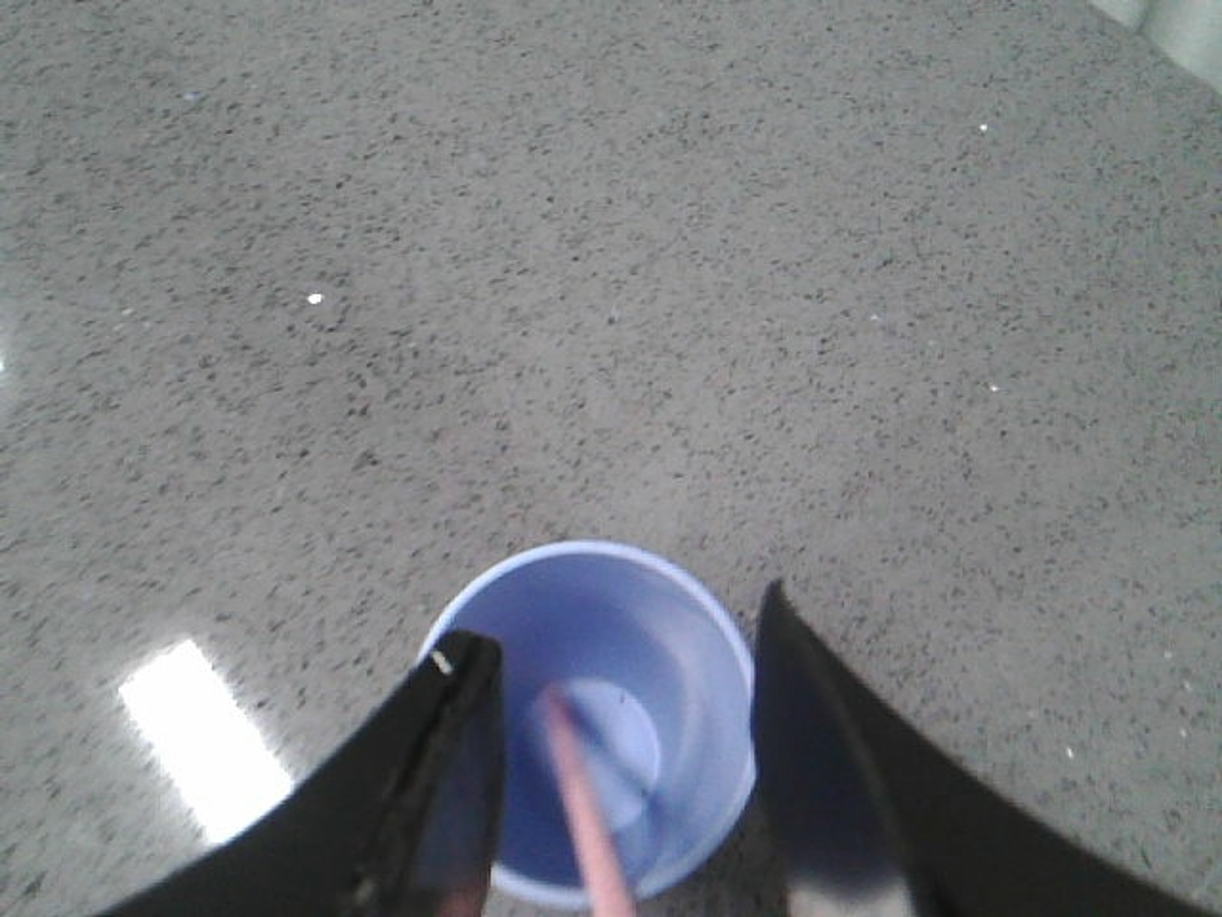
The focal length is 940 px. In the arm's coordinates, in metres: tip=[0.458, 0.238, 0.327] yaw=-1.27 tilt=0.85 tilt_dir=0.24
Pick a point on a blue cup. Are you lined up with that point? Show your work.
Blue cup: pixel (604, 621)
Going straight down, the gripper lands at: (599, 809)
Error right in the image ~ 0.003 m
Error up in the image ~ 0.050 m
Image right, in the arm's axes = (cos(yaw), sin(yaw)) = (cos(-1.27), sin(-1.27)) = (0.296, -0.955)
Image up, in the arm's axes = (-sin(yaw), cos(yaw)) = (0.955, 0.296)
Move = error right * image right + error up * image up = 0.003 * (0.296, -0.955) + 0.050 * (0.955, 0.296) = (0.049, 0.012) m
New position = tip + move = (0.458, 0.238) + (0.049, 0.012) = (0.507, 0.250) m
Distance to move = sqrt(0.049**2 + 0.012**2) = 0.050 m
Lined up (within 0.02 m)? 0.050 >= 0.02, so no
